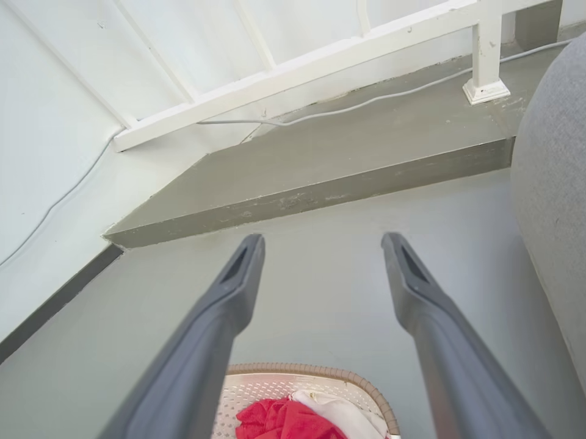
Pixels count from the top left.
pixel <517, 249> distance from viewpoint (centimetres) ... 41.9
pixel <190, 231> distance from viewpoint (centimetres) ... 78.0
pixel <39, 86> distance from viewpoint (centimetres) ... 62.7
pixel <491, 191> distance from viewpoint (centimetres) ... 49.4
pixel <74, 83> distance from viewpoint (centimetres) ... 65.9
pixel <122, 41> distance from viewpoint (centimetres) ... 67.2
